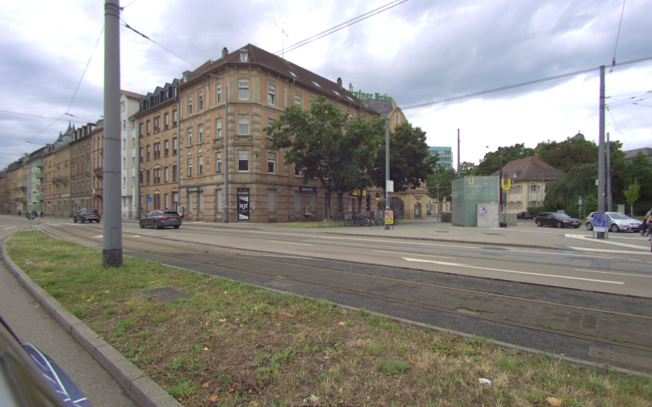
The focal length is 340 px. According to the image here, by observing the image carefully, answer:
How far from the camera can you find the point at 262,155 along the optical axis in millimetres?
34278

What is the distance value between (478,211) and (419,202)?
32.1 m

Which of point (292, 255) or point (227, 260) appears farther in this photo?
point (292, 255)

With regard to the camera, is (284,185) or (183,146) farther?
(183,146)

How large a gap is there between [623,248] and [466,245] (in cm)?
594

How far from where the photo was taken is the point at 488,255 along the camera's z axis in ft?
36.8

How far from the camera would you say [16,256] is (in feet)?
32.8

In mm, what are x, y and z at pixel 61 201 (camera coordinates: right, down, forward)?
(-56887, -256, 74430)

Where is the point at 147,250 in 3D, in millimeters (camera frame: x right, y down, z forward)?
(-6406, 1734, 12526)

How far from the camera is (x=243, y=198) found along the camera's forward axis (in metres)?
33.6

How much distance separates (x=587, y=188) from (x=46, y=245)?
2733 inches

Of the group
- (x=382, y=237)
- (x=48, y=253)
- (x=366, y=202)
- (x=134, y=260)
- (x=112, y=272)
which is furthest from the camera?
(x=366, y=202)

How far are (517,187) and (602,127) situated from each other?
192ft

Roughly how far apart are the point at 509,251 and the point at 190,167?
1379 inches

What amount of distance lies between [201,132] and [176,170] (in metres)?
6.58

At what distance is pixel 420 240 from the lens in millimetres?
17541

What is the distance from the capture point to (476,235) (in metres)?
18.7

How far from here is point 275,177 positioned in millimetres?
35492

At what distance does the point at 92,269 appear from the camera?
7.76 m

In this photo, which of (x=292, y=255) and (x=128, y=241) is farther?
(x=128, y=241)

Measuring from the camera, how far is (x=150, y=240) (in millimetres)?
17122

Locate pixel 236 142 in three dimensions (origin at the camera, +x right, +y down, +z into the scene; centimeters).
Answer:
(-830, -578, 3340)

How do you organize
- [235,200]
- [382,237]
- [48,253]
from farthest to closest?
1. [235,200]
2. [382,237]
3. [48,253]
